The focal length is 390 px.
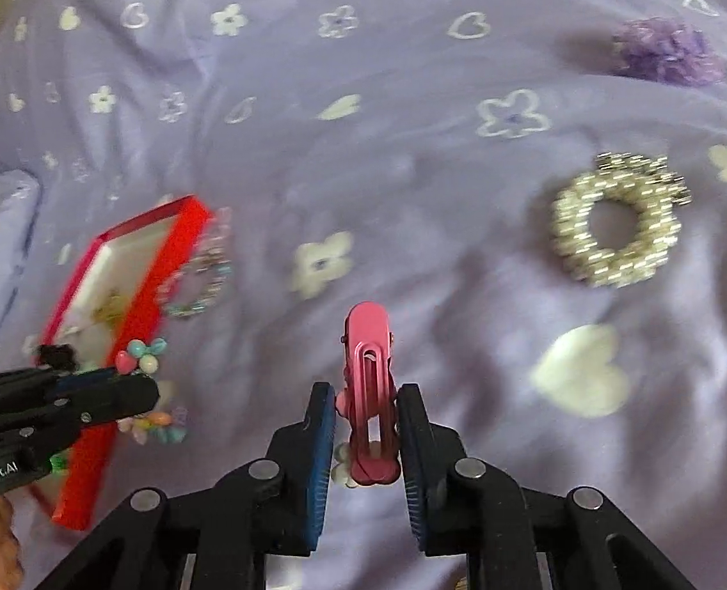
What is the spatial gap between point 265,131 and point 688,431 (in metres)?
0.366

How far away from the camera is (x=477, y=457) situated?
0.127 meters

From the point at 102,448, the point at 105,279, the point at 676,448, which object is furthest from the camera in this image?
the point at 105,279

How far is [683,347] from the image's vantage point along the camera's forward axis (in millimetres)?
109

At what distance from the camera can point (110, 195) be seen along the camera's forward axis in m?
0.467

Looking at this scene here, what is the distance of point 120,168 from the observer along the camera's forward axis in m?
0.459

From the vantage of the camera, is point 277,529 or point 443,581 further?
point 443,581

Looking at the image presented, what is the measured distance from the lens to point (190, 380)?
21.9 centimetres

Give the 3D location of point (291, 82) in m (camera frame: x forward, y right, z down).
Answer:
(0.351, -0.072, -0.214)

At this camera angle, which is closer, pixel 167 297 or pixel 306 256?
pixel 306 256

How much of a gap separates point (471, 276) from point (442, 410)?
2.35 inches

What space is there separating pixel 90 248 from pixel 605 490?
522mm

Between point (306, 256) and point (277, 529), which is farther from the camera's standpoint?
point (306, 256)

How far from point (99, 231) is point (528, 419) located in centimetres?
55.0

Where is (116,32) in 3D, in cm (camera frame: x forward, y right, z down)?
(36.4, -33.4, -35.5)

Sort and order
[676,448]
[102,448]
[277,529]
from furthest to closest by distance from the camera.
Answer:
[102,448], [676,448], [277,529]

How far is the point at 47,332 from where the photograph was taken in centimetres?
33.7

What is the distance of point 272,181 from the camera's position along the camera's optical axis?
0.945 feet

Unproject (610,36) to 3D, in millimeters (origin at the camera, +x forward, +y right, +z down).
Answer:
(212, 193, -201)

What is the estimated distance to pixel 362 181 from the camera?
0.768ft

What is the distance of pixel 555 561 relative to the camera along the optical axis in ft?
0.200

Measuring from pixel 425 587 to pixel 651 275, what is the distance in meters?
0.143

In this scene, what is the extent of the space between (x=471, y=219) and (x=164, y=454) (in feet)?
0.684
